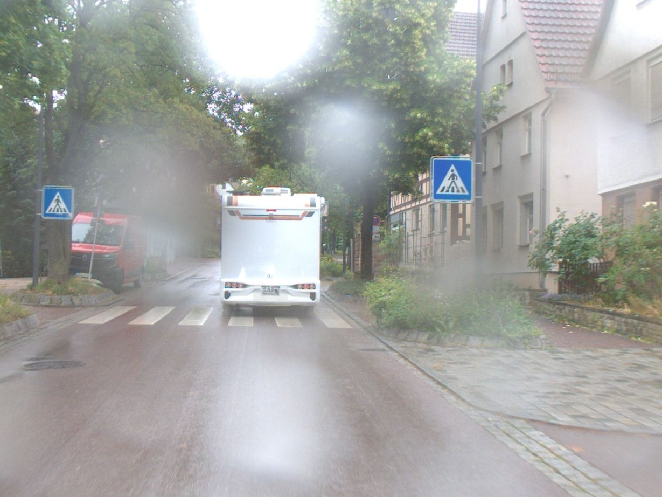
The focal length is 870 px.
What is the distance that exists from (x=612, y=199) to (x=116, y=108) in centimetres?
1241

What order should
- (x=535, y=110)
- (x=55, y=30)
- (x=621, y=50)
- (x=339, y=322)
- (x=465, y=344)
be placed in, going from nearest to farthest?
1. (x=55, y=30)
2. (x=465, y=344)
3. (x=339, y=322)
4. (x=621, y=50)
5. (x=535, y=110)

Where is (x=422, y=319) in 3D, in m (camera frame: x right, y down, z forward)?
(1.57, 1.17, 15.20)

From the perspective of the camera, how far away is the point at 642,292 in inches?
678

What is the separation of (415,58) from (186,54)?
636 centimetres

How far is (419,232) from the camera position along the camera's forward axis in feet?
128

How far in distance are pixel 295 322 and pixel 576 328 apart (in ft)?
18.3

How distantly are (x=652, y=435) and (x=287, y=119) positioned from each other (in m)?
19.6

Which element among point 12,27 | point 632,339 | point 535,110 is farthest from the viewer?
point 535,110

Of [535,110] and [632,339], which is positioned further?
[535,110]

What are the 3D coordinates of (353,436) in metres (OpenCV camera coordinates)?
(0.19, 1.51, 7.36)

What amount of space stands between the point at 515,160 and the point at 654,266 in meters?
11.9

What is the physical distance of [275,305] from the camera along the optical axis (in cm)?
1891

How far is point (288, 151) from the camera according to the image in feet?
104

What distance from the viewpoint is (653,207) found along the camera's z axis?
16.3 m

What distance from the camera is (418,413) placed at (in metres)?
8.50

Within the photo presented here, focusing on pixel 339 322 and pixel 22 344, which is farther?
pixel 339 322

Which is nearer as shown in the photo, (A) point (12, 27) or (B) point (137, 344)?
(A) point (12, 27)

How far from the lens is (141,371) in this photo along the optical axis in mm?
10823

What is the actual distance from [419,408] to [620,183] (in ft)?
44.9

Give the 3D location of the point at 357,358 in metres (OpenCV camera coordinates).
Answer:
(0.38, 1.50, 12.56)

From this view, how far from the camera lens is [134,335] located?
1492 cm

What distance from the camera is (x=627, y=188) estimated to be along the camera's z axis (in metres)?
20.6
